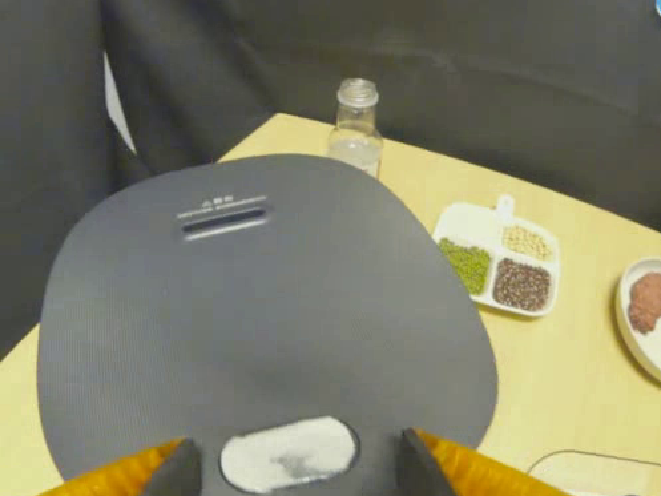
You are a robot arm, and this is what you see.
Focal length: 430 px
Prompt: Estimate the distance from the camera to pixel [458, 176].
(A) 289 centimetres
(B) 32 centimetres
(C) 66 centimetres
(D) 138 centimetres
Response: (C)

Prompt: how far away is pixel [107, 447] from the camera in this shot
(A) 15 centimetres
(B) 9 centimetres
Response: (A)

Prompt: is pixel [287, 67] further away than 50 centimetres from cam
(A) No
(B) Yes
Response: (B)

Prompt: Of the two, pixel [483, 255] and pixel [282, 88], which one is farther back?
(A) pixel [282, 88]
(B) pixel [483, 255]
Response: (A)

Prompt: What distance is pixel [311, 8] from the camera at?
(A) 59 centimetres
(B) 22 centimetres
(C) 36 centimetres
Response: (A)

Prompt: Less than 74 centimetres from the camera: is that where pixel [439, 48] is?
(A) Yes
(B) No
Response: (A)

